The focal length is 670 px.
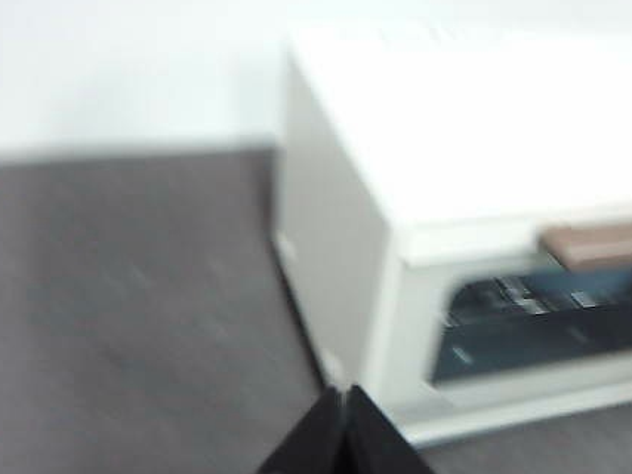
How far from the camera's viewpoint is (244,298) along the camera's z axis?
1.842 ft

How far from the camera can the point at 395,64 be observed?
1.493ft

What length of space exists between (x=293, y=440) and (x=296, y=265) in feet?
1.313

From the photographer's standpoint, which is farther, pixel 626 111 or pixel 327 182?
pixel 626 111

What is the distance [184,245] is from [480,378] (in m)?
0.307

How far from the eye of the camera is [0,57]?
25.11 inches

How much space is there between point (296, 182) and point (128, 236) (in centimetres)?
21.6

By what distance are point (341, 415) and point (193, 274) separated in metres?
0.487

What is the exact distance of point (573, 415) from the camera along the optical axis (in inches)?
19.34

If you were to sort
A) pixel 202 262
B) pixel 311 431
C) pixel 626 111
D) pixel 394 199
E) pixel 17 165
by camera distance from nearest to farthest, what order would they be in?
pixel 311 431 < pixel 394 199 < pixel 626 111 < pixel 202 262 < pixel 17 165

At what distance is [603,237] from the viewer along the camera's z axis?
33.8 centimetres

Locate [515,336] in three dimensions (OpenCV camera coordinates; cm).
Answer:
(13.1, 6.6, 43.7)

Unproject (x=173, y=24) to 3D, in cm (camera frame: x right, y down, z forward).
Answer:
(-13.7, -20.6, 66.2)

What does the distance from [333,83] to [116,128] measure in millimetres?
364

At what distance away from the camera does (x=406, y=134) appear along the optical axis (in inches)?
14.83

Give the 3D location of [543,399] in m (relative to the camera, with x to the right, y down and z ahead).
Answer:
(0.155, 0.110, 0.450)

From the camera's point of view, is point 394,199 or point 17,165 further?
point 17,165

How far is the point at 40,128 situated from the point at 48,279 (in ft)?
0.660

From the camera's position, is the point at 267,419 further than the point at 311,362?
No

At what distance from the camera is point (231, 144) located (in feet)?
2.489

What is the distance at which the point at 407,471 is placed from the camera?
8.6 centimetres

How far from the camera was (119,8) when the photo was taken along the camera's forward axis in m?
0.639

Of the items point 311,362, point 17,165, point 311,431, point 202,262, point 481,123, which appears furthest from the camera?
point 17,165
